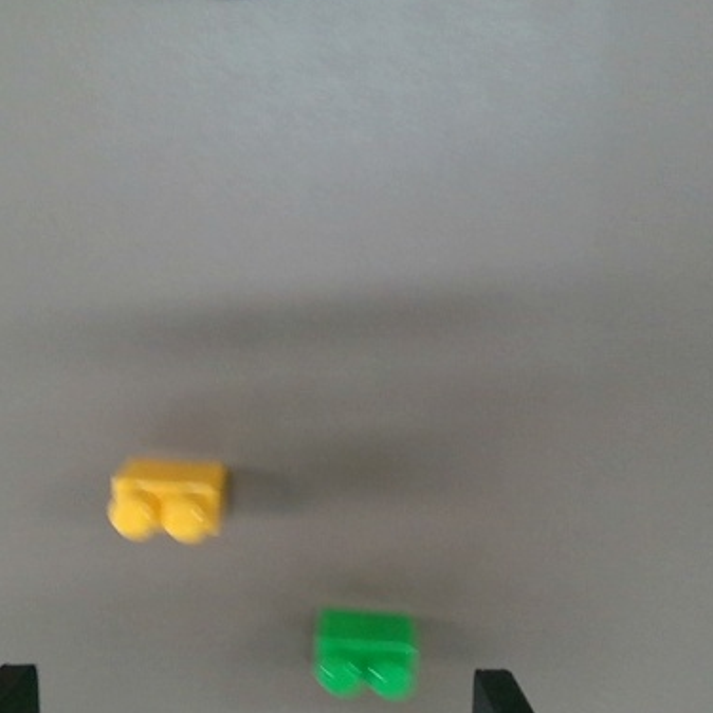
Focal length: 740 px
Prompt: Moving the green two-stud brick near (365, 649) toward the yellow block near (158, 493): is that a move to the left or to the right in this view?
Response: left

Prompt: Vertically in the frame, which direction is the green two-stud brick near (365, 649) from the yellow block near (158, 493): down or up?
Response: down

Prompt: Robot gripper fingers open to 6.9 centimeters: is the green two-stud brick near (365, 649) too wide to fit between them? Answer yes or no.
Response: no

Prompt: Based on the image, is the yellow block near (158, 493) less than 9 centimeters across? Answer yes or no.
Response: yes

